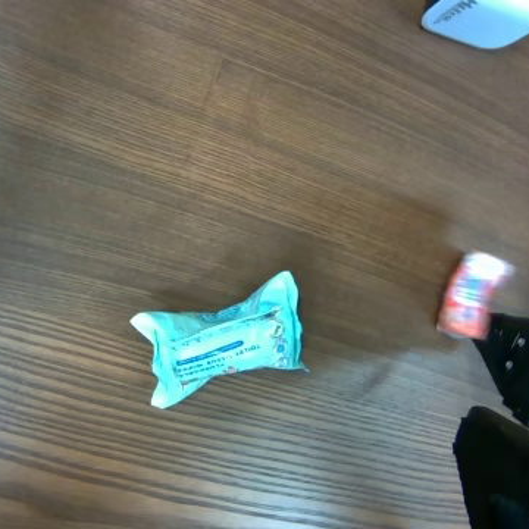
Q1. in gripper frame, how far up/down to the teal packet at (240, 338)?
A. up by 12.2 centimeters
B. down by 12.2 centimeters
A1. B

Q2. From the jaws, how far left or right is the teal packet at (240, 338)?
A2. Right by 1.1 centimeters

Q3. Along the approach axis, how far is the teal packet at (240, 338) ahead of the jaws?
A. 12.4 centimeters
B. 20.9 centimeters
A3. B

